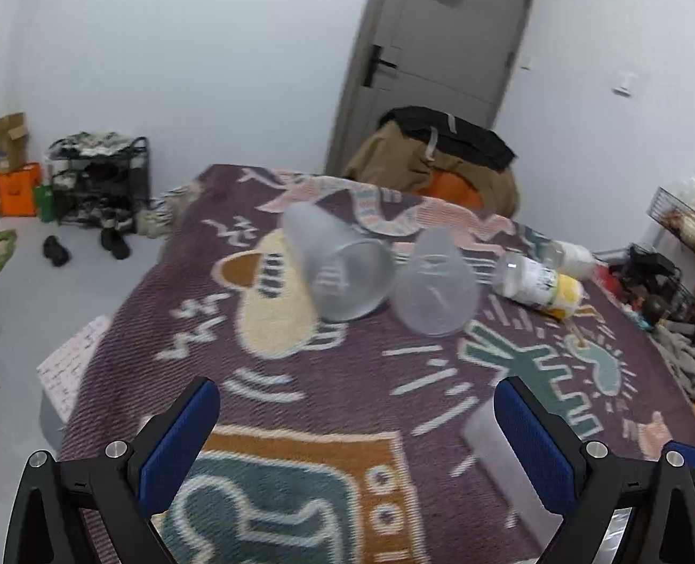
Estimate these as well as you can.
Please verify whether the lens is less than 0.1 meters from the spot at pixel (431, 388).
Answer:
no
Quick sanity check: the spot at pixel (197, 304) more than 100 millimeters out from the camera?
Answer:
yes
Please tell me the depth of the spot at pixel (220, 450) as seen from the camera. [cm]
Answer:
Roughly 18.3 centimeters.
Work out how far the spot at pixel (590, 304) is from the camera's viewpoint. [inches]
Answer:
It's roughly 18.7 inches from the lens.
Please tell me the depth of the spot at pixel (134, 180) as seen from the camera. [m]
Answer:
Depth: 1.438 meters.
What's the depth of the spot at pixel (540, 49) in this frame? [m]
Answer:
The spot at pixel (540, 49) sits about 1.160 meters away.
